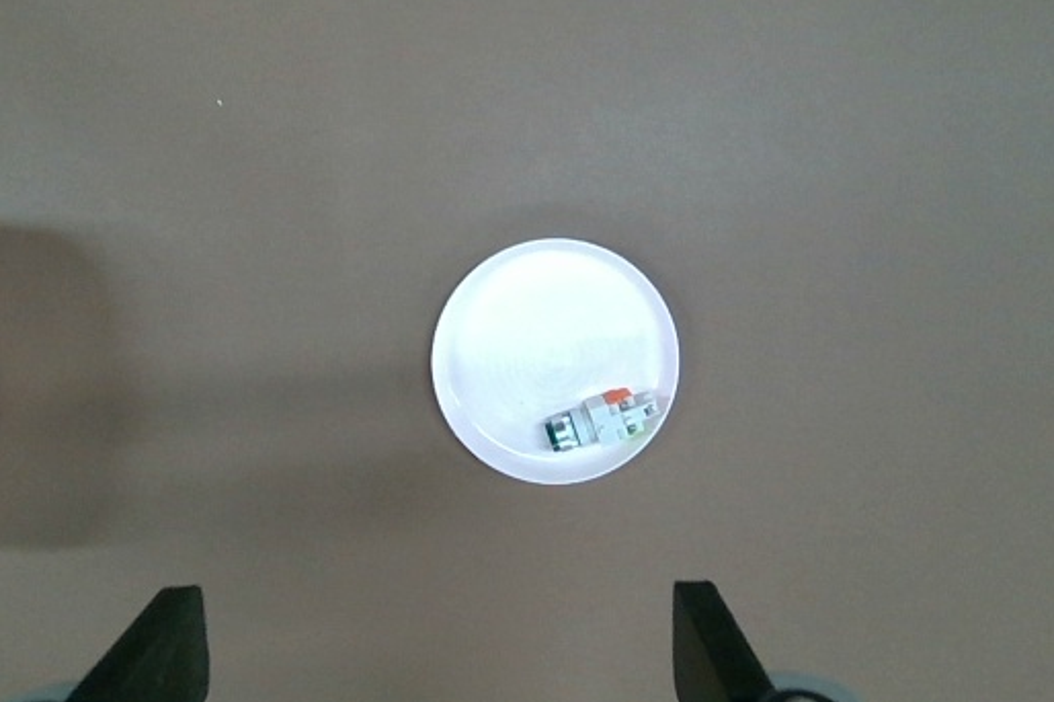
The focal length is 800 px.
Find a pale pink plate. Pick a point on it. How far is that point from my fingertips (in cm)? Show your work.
Where the fingertips would meet: pixel (440, 598), depth ≈ 16.4 cm
Pale pink plate: pixel (540, 337), depth ≈ 60.3 cm
Ahead = object depth - fingertip depth = 60.3 - 16.4 = 43.9 cm
Right of the fingertips ≈ 4.7 cm
Down from the fingertips ≈ -3.8 cm
Straight-line distance = sqrt(ahead^2 + right^2 + down^2) = sqrt(43.9^2 + 4.7^2 + (-3.8)^2) = 44.3 cm
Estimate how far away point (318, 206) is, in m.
0.604
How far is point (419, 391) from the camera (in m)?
0.614
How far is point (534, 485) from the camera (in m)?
0.618
